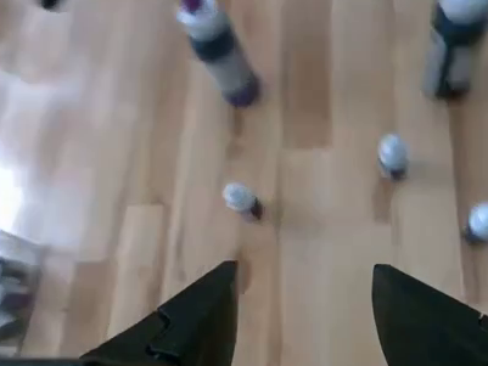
If a printer prints this photo starting from its bottom edge, which of the small white-capped bottle located at (x=393, y=150) or the white dropper cap located at (x=486, y=218) gets printed first? -> the white dropper cap
Which piece, left or right, would the purple bottle located at (x=218, y=51) land in if the picture were sliced top to bottom at a point between the purple bottle located at (x=218, y=51) and the white dropper cap located at (x=486, y=218)? -> left
In a right-to-left scan of the image, is the blue-capped bottle located at (x=461, y=21) met before or after the midpoint? -> before
Is the purple bottle located at (x=218, y=51) the wrong answer to 'which is more to the right in this image, the purple bottle located at (x=218, y=51) or the blue-capped bottle located at (x=461, y=21)?' -> yes
After spinning the image a full circle, would the small white-capped bottle located at (x=393, y=150) lie right or left of centre? -> right
Which side of the small white-capped bottle located at (x=393, y=150), left or right, should a spoon go if it must sit between the small white-capped bottle located at (x=393, y=150) and the white dropper cap located at (x=486, y=218) in the picture? -> right
